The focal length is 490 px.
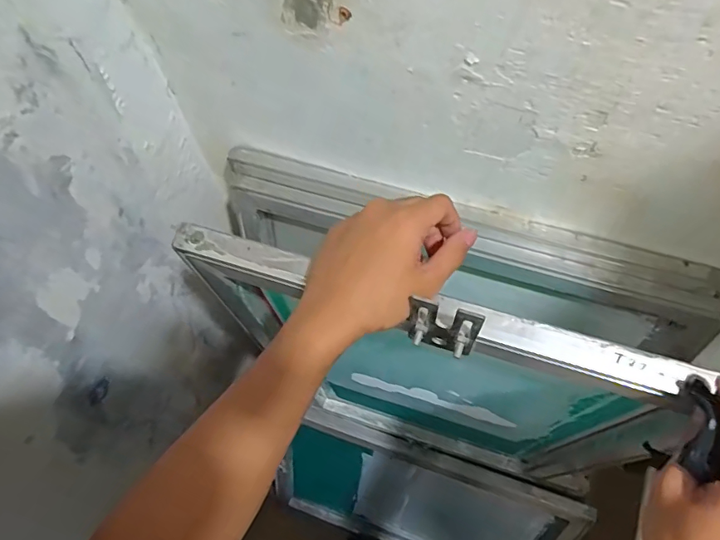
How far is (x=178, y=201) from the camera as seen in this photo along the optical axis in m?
0.748

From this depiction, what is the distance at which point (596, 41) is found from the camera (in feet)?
1.342

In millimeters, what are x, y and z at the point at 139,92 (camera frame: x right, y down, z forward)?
(-267, -214, 622)

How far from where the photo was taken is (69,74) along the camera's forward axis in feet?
1.723

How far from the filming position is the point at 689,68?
403mm

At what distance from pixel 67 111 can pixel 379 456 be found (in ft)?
2.709

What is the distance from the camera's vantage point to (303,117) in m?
0.665

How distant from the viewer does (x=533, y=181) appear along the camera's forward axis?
1.893ft

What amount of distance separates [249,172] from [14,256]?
31.8cm

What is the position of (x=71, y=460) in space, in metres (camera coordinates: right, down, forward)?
(-0.369, 0.247, 0.626)

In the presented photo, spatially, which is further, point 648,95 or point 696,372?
point 648,95

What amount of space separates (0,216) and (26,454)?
0.891 ft

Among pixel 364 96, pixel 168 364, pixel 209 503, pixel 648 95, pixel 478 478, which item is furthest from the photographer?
pixel 478 478

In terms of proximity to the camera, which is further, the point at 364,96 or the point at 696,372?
the point at 364,96

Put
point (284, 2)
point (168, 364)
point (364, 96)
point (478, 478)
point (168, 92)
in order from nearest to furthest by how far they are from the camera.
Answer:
1. point (284, 2)
2. point (364, 96)
3. point (168, 92)
4. point (168, 364)
5. point (478, 478)

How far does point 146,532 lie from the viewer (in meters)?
0.289

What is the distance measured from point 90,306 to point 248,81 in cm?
34.4

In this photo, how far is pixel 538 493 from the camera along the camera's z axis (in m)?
0.895

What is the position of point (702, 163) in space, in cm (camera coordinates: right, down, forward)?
(33.4, -10.2, 47.0)

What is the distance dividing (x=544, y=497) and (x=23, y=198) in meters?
0.935

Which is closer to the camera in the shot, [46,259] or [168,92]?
[46,259]

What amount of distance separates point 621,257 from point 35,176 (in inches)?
26.11

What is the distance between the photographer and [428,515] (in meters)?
1.113
